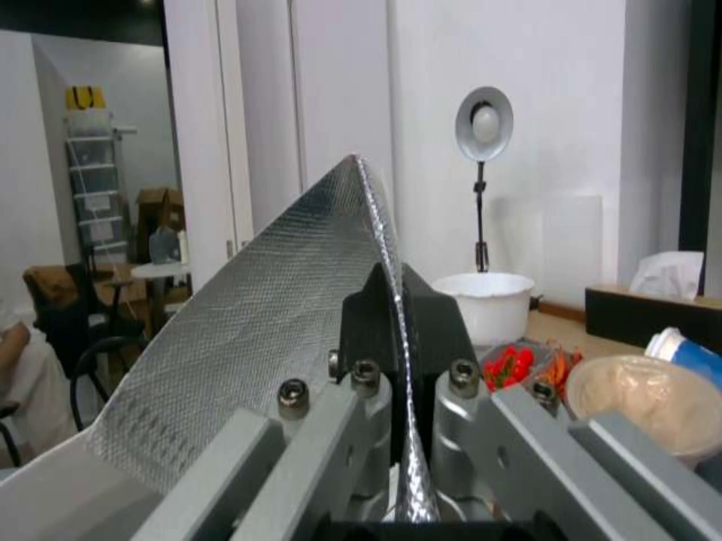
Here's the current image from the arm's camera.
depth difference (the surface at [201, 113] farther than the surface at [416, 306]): 908 mm.
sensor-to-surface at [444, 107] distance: 1307 mm.
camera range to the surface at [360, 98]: 1308 mm.
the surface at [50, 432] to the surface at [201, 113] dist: 1348 mm.
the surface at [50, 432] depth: 1565 mm.
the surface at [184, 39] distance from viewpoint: 1006 mm.
